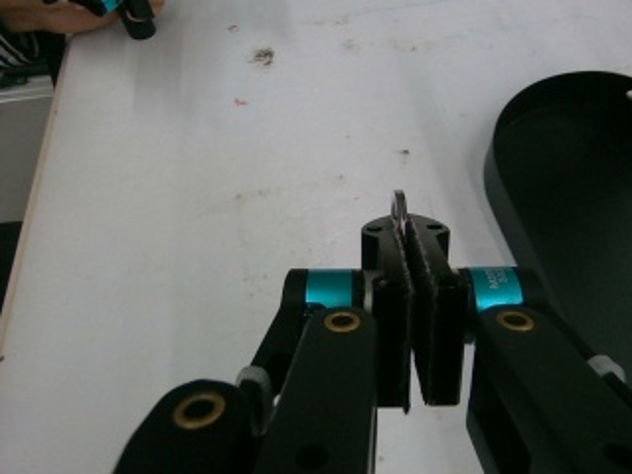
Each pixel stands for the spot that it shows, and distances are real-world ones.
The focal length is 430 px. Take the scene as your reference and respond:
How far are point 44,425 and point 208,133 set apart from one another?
20.7 cm

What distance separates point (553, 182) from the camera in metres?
0.272

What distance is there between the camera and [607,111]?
0.290 m

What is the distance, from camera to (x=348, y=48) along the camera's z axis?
362mm

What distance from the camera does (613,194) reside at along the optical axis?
0.262 metres

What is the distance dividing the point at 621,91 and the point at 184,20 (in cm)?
36.8

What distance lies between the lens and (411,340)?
87 millimetres

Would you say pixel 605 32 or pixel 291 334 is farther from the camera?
pixel 605 32

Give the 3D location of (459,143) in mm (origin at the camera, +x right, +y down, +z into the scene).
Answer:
(103, -67, 299)

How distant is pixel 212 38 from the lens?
0.387m

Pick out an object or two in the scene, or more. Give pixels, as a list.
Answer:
- small metal ring (397, 204)

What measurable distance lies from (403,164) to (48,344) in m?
0.243

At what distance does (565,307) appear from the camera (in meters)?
0.231

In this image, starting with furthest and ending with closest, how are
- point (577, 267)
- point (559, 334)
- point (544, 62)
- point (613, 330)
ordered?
1. point (544, 62)
2. point (577, 267)
3. point (613, 330)
4. point (559, 334)

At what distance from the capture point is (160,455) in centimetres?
5.0

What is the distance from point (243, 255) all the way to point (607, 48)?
0.337m

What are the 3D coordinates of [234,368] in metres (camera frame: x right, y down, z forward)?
(-0.044, 0.071, 0.238)

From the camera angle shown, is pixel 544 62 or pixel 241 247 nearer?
pixel 241 247
